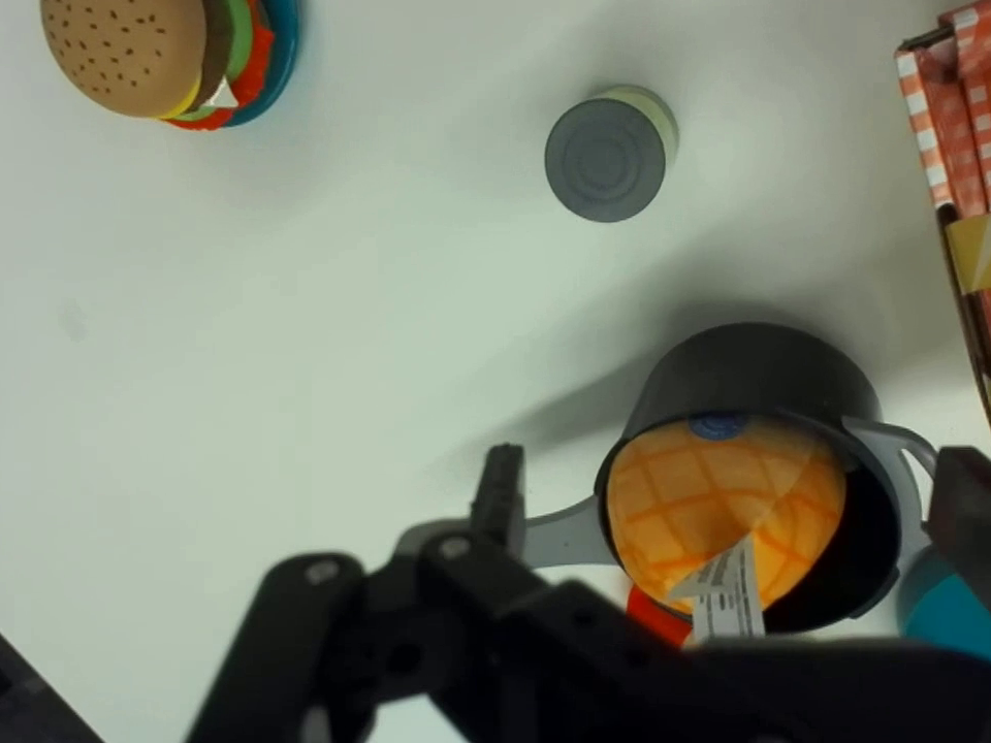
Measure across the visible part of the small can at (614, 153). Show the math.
Real size ≈ 4.2 cm
Endpoints: (570, 109), (656, 195)
Size in the image = √((656 − 570)² + (195 − 109)²) = 122 px
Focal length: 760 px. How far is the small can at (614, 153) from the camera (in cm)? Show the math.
Depth = focal length × real size ÷ size in the image = 760 × 4.2 ÷ 122 = 26.2 cm
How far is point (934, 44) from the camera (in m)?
0.21
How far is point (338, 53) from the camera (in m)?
0.33
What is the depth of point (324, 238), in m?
0.37
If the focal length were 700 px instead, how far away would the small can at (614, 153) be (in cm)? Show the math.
Depth = focal length × real size ÷ size in the image = 700 × 4.2 ÷ 122 = 24.1 cm
